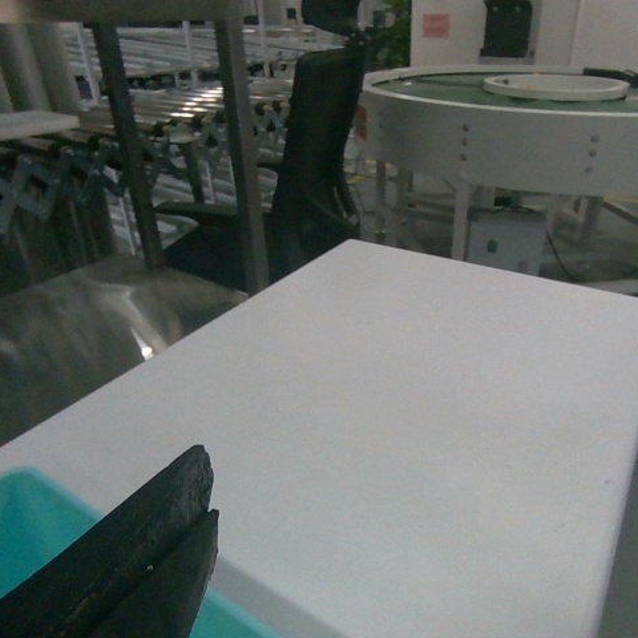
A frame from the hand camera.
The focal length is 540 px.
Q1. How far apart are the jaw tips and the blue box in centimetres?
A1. Approx. 32.1 centimeters

